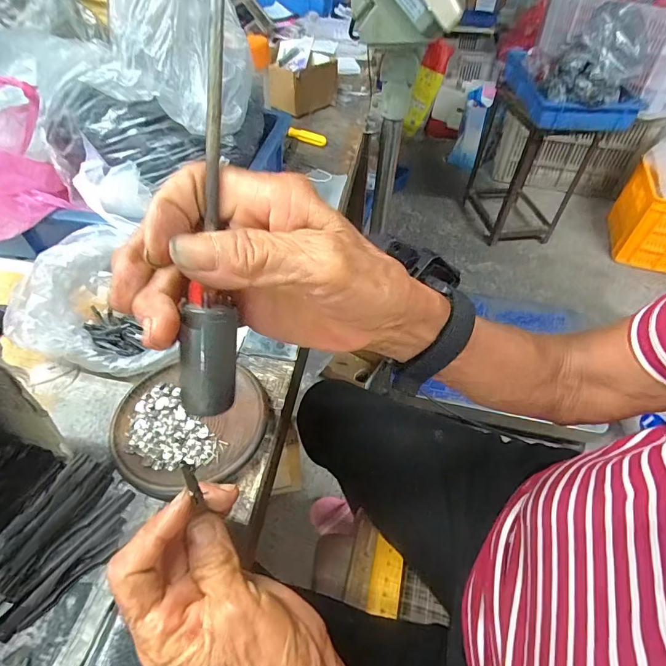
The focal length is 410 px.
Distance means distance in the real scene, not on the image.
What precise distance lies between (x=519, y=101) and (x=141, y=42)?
1274 millimetres

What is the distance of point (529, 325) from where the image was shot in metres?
1.130

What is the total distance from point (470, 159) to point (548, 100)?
3.160 feet

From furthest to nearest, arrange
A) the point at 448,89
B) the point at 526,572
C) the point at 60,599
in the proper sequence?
1. the point at 448,89
2. the point at 526,572
3. the point at 60,599

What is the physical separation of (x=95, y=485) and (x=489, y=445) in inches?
14.31

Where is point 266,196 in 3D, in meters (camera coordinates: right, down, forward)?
(-0.026, -0.053, 0.160)

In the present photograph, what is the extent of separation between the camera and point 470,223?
1.638 m

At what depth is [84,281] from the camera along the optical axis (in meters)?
0.344

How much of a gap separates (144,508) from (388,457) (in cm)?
26.4

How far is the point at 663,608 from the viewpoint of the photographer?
18.4 cm

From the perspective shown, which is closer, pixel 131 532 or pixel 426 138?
pixel 131 532

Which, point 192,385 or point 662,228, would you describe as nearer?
point 192,385

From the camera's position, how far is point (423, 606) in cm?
41.8

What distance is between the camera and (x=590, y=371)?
0.277 metres

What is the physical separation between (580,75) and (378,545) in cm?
124.9

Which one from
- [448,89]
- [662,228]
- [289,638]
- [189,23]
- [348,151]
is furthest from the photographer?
[448,89]

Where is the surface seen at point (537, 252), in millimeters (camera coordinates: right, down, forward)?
(764, -300, 1525)

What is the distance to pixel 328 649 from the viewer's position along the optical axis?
203 millimetres

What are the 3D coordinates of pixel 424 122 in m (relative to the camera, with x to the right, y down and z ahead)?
(0.468, -1.076, 2.090)

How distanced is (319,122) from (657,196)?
131.8 centimetres

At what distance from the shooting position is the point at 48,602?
0.241m

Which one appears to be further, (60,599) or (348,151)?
(348,151)

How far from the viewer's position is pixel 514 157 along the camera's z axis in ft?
5.892
